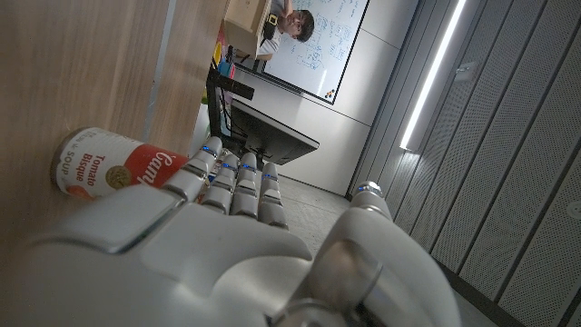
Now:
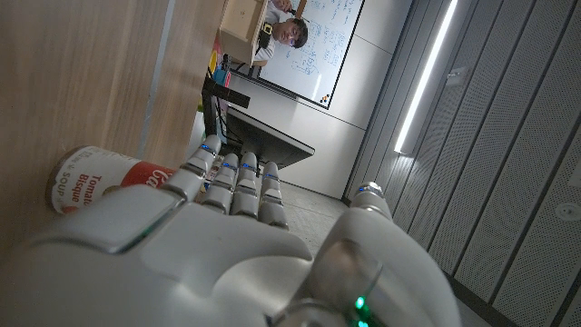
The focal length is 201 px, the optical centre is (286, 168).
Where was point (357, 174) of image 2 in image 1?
[361, 170]
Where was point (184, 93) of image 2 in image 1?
[188, 83]
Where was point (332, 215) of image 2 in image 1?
[336, 212]
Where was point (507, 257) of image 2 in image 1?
[515, 256]
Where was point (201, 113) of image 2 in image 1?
[205, 106]
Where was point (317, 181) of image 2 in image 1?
[321, 176]
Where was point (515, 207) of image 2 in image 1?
[524, 205]
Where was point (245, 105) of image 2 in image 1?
[249, 97]
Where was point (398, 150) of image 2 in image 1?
[403, 146]
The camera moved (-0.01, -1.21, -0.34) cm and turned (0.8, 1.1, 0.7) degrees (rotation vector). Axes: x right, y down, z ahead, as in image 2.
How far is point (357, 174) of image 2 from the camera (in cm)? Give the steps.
Same point in image 1: (361, 170)
Lens distortion: small
Without the rotation = (361, 170) rotated by (-0.8, -1.1, -0.7) degrees = (357, 172)
Shift in y = 172 − 174 = -2 px, too small to triangulate
Depth by eye ≈ 239.1 cm
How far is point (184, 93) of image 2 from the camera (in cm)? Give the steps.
Same point in image 1: (188, 83)
Lens distortion: small, but non-square pixels can throw off triangulation
Depth by eye ≈ 42.6 cm
